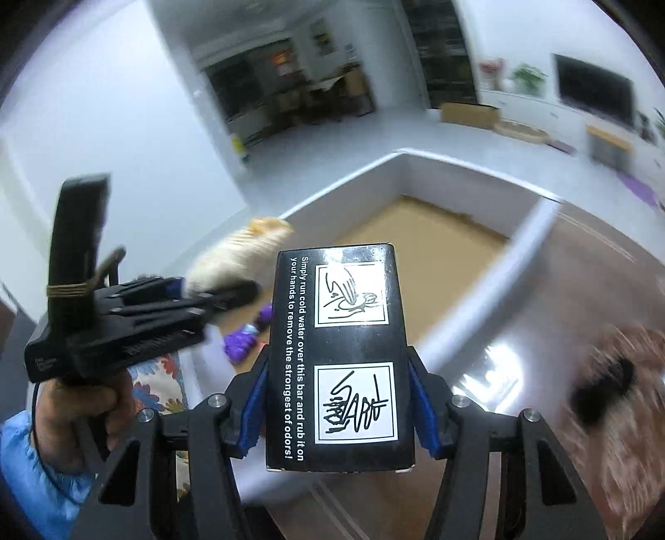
Prompt: What depth would a depth sensor at the camera report for the point at [471, 421] in m? Format: JSON
Response: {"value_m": 0.064}

Prompt: How far is the point at [430, 396] from where the picture was taken in m? Format: JSON
Response: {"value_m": 0.080}

Prompt: I need to know if the point at [301, 192] is closer than 3 m to the camera. Format: JSON
Response: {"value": true}

Prompt: For this image, determine the depth of the point at [420, 299]. (Unit: m) Format: JSON
Response: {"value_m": 0.344}

Prompt: I want to know how far the point at [386, 438] is from the camera. (Unit: m) Format: JSON
Response: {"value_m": 0.081}

Prompt: Camera-to-point at [179, 199] range in m? Format: JSON
Response: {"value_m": 1.543}

Prompt: What's the z-distance of the point at [512, 341] from the camera in m? Format: JSON
Response: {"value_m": 0.259}

